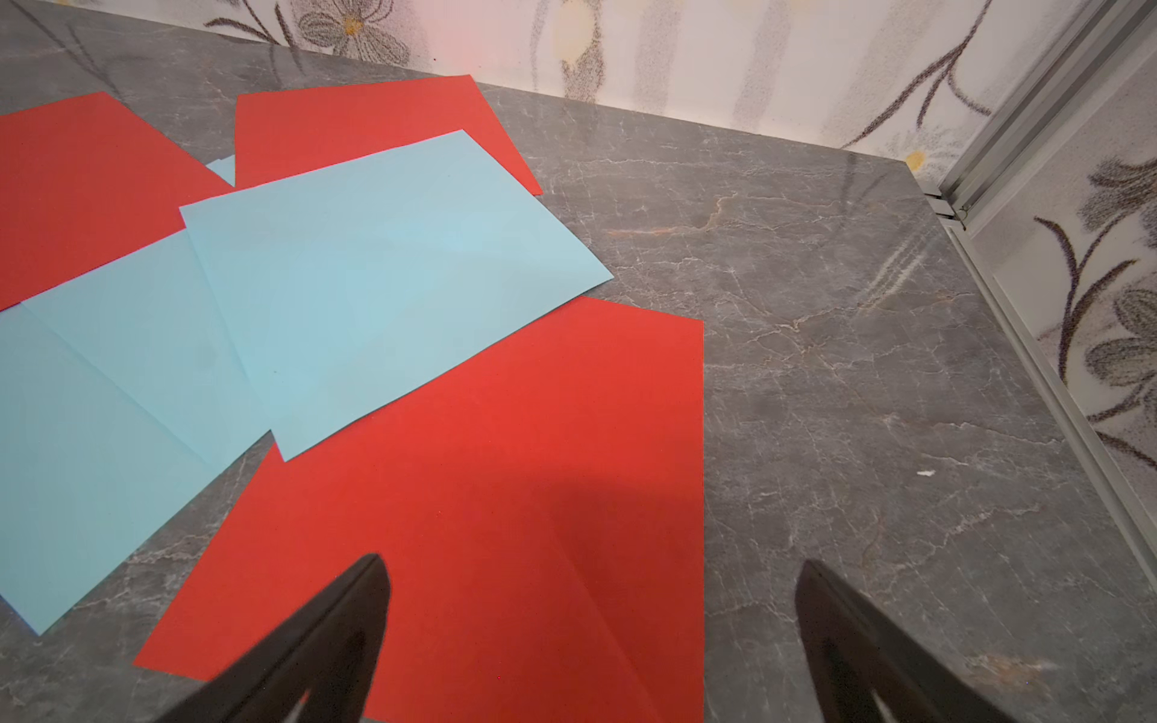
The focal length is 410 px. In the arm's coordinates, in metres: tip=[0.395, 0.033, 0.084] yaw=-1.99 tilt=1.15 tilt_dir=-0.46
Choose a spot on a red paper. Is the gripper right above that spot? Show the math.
Red paper: at (560, 430)
Going straight down, the gripper lands at: (570, 632)
Gap right in the picture ≈ -0.008 m
Gap up in the picture ≈ 0.079 m
Picture right, in the arm's axes = (cos(yaw), sin(yaw)) = (cos(-1.99), sin(-1.99)) = (-0.407, -0.913)
Picture up, in the arm's axes = (-sin(yaw), cos(yaw)) = (0.913, -0.407)
Move = gap right × picture right + gap up × picture up = -0.008 × (-0.407, -0.913) + 0.079 × (0.913, -0.407) = (0.075, -0.025) m
Target = tip + move = (0.395, 0.033) + (0.075, -0.025) = (0.470, 0.008) m
Length of the move = √(0.075² + (-0.025)²) = 0.079 m
Lined up (within 0.02 m)? 0.079 ≥ 0.02, so no
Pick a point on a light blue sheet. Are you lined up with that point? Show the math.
Light blue sheet: at (134, 314)
Going straight down, the gripper lands at: (570, 632)
Gap right in the picture ≈ -0.236 m
Gap up in the picture ≈ 0.127 m
Picture right, in the arm's axes = (cos(yaw), sin(yaw)) = (cos(-1.99), sin(-1.99)) = (-0.407, -0.913)
Picture up, in the arm's axes = (-sin(yaw), cos(yaw)) = (0.913, -0.407)
Move = gap right × picture right + gap up × picture up = -0.236 × (-0.407, -0.913) + 0.127 × (0.913, -0.407) = (0.212, 0.164) m
Target = tip + move = (0.395, 0.033) + (0.212, 0.164) = (0.607, 0.197) m
Length of the move = √(0.212² + 0.164²) = 0.268 m
Lined up (within 0.02 m)? 0.268 ≥ 0.02, so no
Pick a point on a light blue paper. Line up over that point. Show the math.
Light blue paper: at (375, 264)
Going straight down, the gripper lands at: (570, 632)
Gap right in the picture ≈ -0.128 m
Gap up in the picture ≈ 0.176 m
Picture right, in the arm's axes = (cos(yaw), sin(yaw)) = (cos(-1.99), sin(-1.99)) = (-0.407, -0.913)
Picture up, in the arm's axes = (-sin(yaw), cos(yaw)) = (0.913, -0.407)
Move = gap right × picture right + gap up × picture up = -0.128 × (-0.407, -0.913) + 0.176 × (0.913, -0.407) = (0.213, 0.045) m
Target = tip + move = (0.395, 0.033) + (0.213, 0.045) = (0.608, 0.078) m
Length of the move = √(0.213² + 0.045²) = 0.218 m
Already lined up (within 0.02 m)? 0.218 ≥ 0.02, so no
